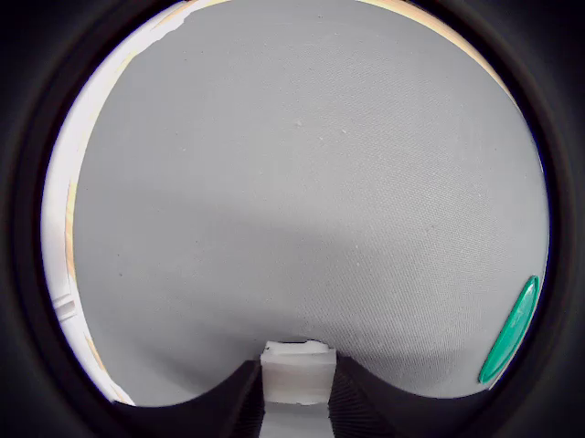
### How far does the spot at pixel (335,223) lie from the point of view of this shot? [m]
0.077 meters

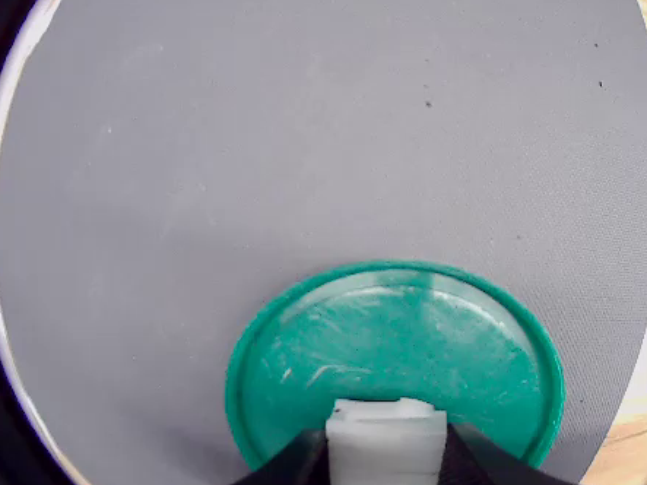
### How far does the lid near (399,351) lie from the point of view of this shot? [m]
0.087 meters

